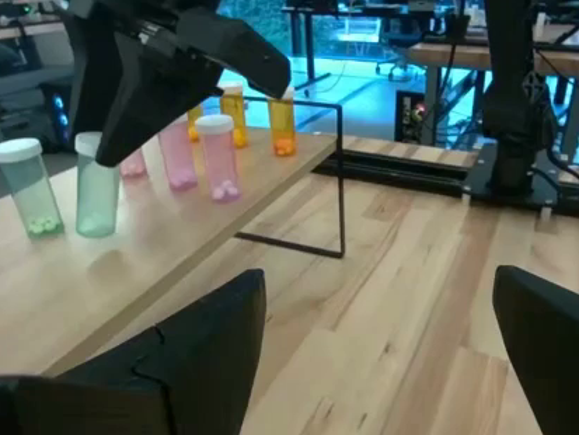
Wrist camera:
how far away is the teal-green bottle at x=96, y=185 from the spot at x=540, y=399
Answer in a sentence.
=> It's about 0.260 metres.
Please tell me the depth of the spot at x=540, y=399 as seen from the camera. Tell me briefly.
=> Approximately 0.082 metres.
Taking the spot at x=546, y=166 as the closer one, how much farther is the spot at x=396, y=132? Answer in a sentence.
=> I'd say 1.917 metres.
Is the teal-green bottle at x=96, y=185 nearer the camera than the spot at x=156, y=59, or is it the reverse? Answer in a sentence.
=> That's the spot at x=156, y=59.
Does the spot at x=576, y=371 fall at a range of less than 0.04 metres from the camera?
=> No.
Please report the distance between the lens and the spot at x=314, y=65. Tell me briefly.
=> Looks like 4.407 metres.
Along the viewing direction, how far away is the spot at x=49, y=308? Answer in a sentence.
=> That's 0.252 metres.
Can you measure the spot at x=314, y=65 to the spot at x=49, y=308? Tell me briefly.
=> 4.445 metres
